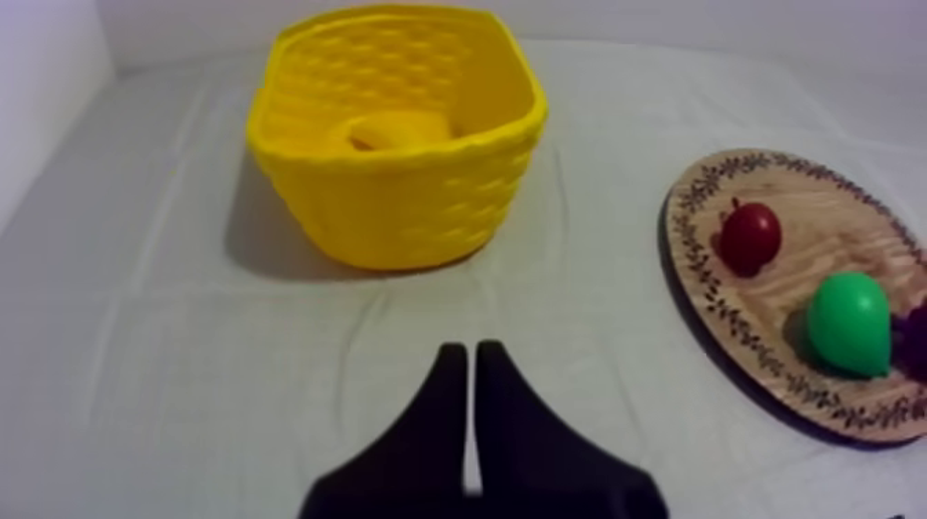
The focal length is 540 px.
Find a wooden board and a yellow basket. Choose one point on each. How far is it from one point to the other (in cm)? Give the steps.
Wooden board: at (821, 221), depth ≈ 43.7 cm
Yellow basket: at (413, 221), depth ≈ 33.5 cm
Offset in the image plane ≈ 38.3 cm
Depth offset = 43.7 − 33.5 = 10.2 cm
Straight-line distance = √(offset in the image plane² + depth offset²) = √(38.3² + 10.2²) = 39.6 cm
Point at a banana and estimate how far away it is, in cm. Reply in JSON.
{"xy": [392, 130], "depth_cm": 49.5}
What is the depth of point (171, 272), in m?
0.380
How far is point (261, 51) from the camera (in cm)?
64.7
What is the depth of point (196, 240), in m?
0.404
